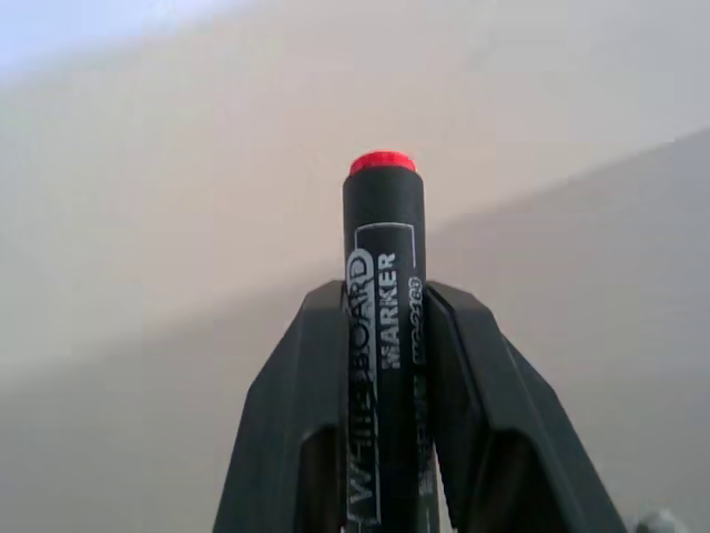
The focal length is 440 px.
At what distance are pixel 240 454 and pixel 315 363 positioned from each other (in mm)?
17

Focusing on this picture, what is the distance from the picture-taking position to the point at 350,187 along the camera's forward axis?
9.7 centimetres

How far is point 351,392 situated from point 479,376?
0.092ft

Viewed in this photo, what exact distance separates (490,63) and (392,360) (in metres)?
0.313

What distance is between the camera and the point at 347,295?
0.091 metres

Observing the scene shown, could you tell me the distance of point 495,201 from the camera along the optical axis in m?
0.245

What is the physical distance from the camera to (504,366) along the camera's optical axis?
66 millimetres

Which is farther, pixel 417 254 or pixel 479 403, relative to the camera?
pixel 417 254

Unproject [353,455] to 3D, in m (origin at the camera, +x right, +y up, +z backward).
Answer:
(0.000, -0.035, -0.081)

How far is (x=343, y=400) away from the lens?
64 mm

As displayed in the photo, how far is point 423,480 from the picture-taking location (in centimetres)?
8.1

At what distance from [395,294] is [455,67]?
0.984 ft

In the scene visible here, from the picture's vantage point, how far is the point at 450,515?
3.00 inches

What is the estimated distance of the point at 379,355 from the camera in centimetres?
8.4

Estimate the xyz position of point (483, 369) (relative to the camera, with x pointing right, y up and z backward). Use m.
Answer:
(0.019, -0.015, -0.066)

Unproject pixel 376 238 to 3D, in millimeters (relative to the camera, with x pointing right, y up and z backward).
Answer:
(5, 6, -90)

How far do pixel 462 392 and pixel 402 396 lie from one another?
0.019 m

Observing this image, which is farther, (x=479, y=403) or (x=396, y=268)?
(x=396, y=268)

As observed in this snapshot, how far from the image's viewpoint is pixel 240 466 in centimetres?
5.7
